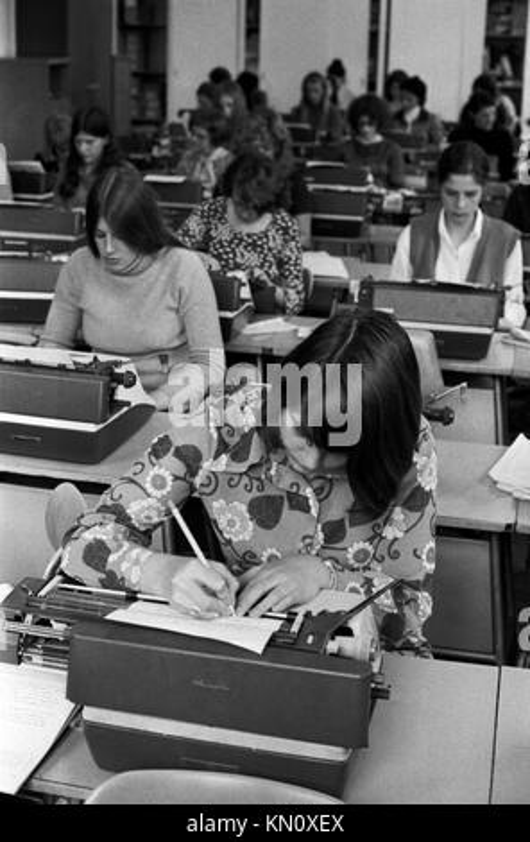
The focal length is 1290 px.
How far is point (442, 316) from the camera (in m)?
3.26
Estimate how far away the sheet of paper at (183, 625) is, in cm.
140.9
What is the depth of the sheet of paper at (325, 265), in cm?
452.3
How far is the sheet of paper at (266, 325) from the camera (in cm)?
366.0
